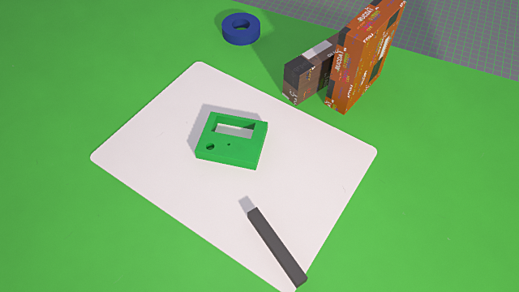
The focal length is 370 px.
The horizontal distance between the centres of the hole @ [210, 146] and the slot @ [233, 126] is 0.045 meters.
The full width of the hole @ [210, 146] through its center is 0.012 meters.
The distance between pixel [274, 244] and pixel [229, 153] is 0.136 meters.
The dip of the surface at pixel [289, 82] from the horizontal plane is 90°.
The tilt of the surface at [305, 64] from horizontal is 0°.
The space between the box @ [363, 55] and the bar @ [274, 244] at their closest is 0.205 meters.
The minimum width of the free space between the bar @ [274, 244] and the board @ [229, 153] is 0.061 meters.
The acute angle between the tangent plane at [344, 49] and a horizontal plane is 90°.
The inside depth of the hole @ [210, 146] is 0.010 meters.
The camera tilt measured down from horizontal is 55°.
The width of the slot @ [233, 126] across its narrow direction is 0.029 meters.
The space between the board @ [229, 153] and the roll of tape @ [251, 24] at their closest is 0.170 meters.
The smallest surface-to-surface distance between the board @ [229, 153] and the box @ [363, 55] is 0.101 meters.
